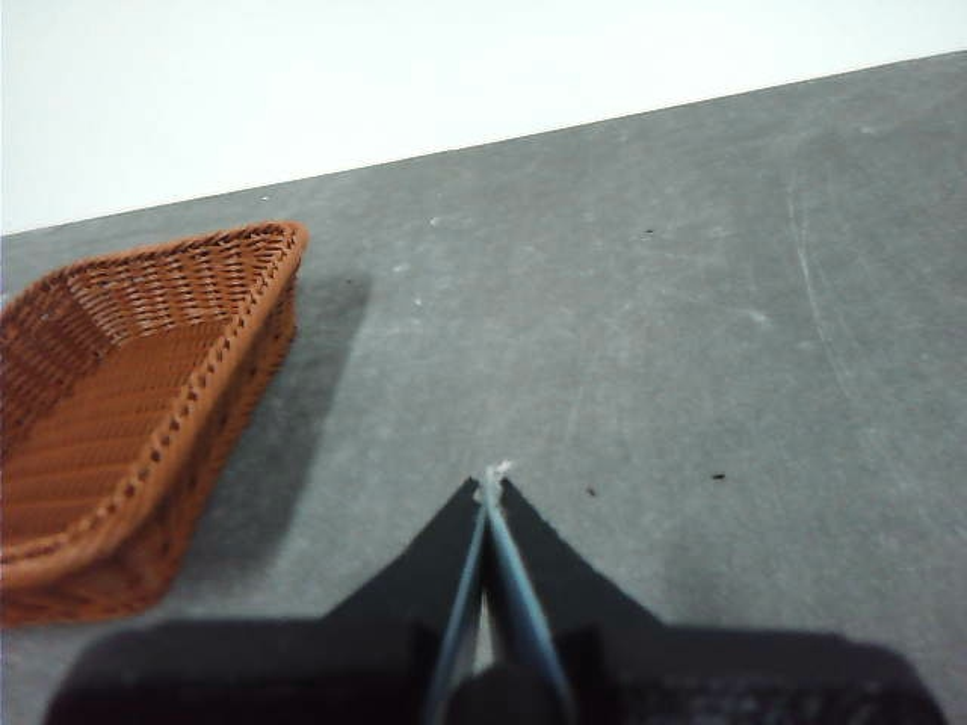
- To center the gripper on the basket near [138, 393], go left or right? Reply in plain English.
- Left, no doubt.
- What's the along-axis gap between the gripper tips and the basket near [138, 393]? Reply in plain English.
- Approximately 26.8 cm.
